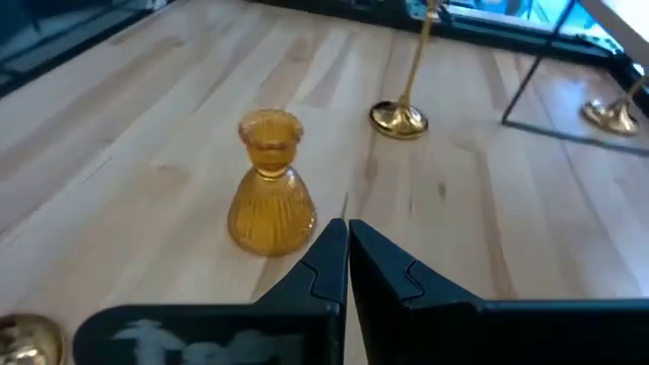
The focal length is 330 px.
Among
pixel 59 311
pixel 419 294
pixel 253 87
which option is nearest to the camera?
pixel 419 294

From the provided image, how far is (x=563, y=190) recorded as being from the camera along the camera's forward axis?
31.6 centimetres

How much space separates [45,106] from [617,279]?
53.4 cm

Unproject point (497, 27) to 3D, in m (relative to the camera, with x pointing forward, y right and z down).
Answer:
(0.565, 0.302, -0.265)

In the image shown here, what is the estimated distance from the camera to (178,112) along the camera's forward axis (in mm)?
343

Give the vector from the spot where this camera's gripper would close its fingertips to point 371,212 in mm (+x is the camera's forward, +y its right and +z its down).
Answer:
(166, 30, 8)

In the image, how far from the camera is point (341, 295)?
0.061 meters

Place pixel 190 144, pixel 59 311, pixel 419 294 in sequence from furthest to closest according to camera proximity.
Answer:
pixel 190 144 → pixel 59 311 → pixel 419 294

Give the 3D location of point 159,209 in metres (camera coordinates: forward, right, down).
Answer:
(0.256, -0.127, 0.022)

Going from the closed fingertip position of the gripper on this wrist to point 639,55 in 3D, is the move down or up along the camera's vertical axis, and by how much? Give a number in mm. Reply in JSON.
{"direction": "up", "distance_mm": 96}

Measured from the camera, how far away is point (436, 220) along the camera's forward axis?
275 millimetres

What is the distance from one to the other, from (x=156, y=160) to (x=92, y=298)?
0.127 meters

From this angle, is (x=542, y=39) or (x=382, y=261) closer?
(x=382, y=261)

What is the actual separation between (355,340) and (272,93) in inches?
11.10

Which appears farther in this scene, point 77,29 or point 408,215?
point 77,29

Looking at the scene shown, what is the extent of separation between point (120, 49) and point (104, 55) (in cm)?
2.2

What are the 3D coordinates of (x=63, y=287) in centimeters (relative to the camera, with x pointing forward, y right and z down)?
(20.7, -16.5, 6.8)

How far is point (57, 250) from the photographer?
0.223 metres

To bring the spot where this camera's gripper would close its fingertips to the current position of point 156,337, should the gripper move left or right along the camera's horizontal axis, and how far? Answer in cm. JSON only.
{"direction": "left", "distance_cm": 2.8}

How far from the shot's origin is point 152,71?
395 mm

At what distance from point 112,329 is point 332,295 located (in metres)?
0.036

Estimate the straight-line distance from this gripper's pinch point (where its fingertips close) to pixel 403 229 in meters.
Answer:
0.166

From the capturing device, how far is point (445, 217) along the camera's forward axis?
278 mm

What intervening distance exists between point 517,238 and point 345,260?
25.1cm

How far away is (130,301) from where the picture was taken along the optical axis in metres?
0.205

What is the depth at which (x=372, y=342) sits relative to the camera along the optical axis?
0.080 meters
